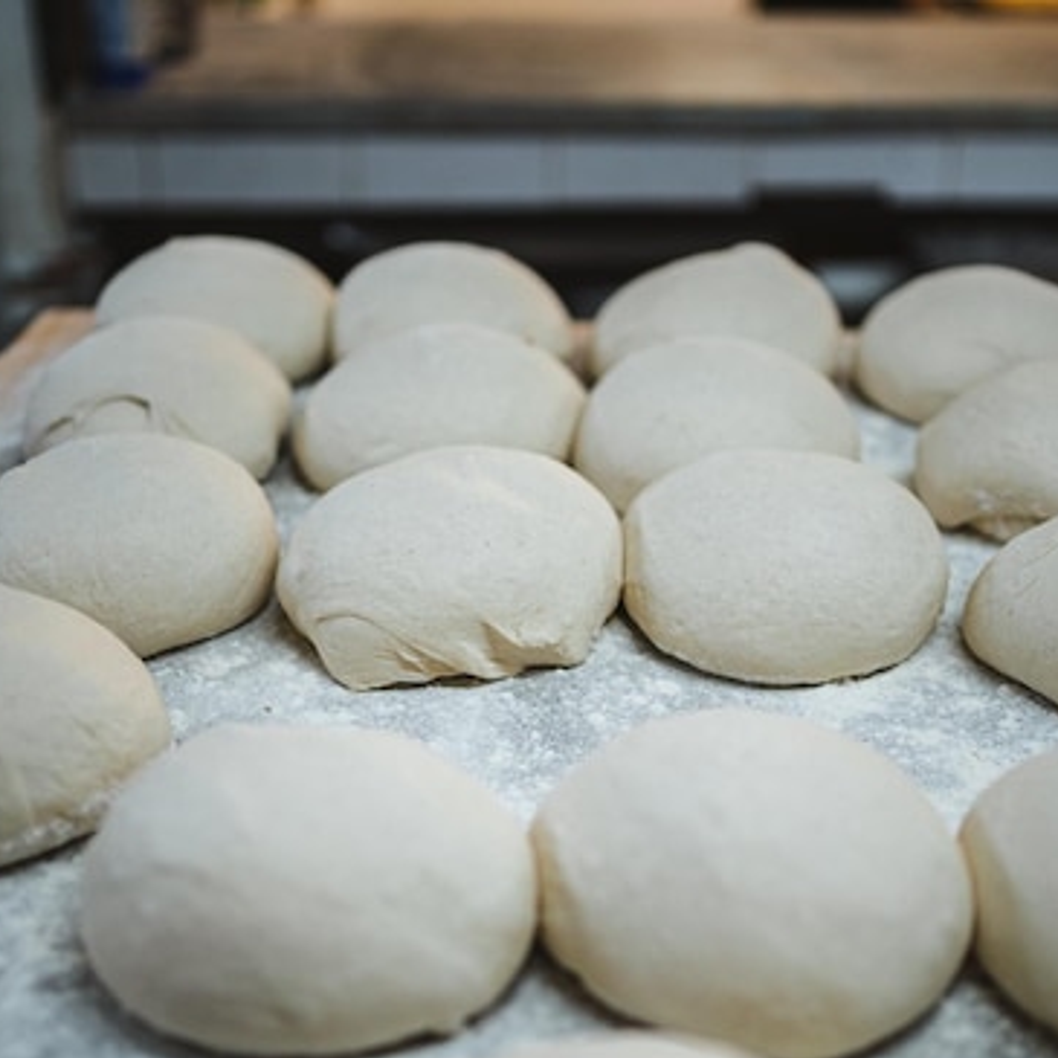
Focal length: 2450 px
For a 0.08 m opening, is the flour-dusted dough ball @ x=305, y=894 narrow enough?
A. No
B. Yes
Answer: A. No
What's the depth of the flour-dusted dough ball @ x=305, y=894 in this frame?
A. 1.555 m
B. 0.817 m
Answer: B. 0.817 m
